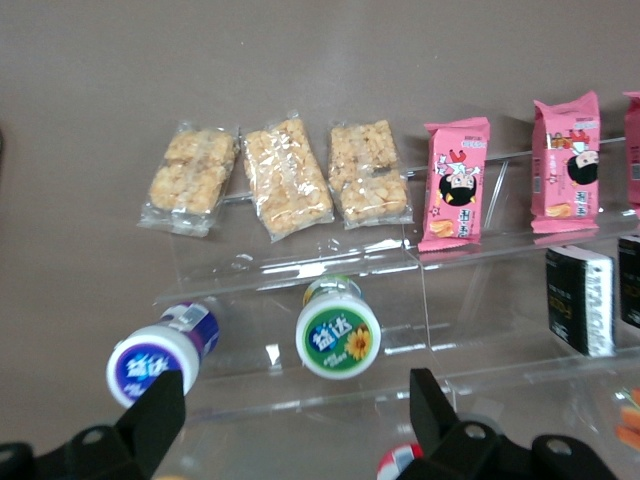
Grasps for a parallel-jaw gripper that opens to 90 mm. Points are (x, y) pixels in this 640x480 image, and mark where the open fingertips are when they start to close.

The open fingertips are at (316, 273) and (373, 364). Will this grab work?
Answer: Yes

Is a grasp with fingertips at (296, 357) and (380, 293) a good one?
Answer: Yes

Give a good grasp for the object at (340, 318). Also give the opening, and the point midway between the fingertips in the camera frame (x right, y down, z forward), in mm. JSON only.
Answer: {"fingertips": [[284, 331], [390, 318]], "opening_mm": 77, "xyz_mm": [9, 61, 278]}

